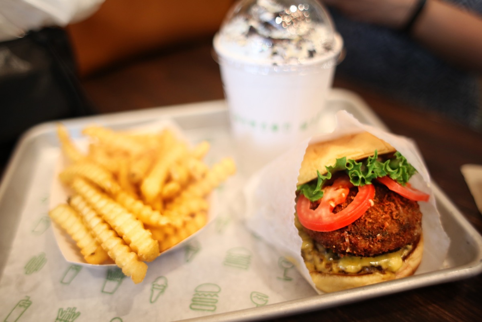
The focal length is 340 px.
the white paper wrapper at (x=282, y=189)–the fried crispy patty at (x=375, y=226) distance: 0.08 metres.
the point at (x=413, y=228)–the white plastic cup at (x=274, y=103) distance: 0.17 metres.
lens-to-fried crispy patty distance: 0.25 metres.
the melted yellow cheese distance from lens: 0.26 metres.
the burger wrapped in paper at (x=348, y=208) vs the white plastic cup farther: The white plastic cup.
